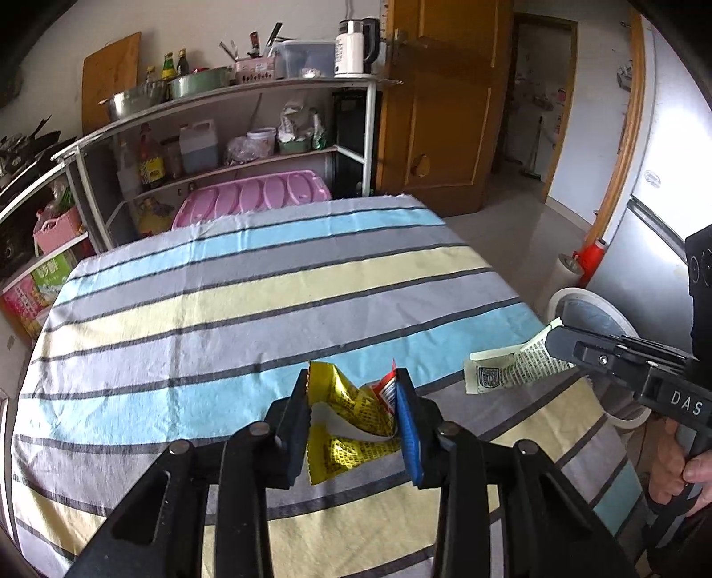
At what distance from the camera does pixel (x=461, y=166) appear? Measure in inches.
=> 49.0 in
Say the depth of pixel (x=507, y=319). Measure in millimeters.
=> 226 mm
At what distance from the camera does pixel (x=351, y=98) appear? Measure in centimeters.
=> 103.5 cm
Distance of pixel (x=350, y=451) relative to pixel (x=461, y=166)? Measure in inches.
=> 59.7 in
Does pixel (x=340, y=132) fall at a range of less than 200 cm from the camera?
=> yes
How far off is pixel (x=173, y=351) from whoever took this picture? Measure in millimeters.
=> 189 mm
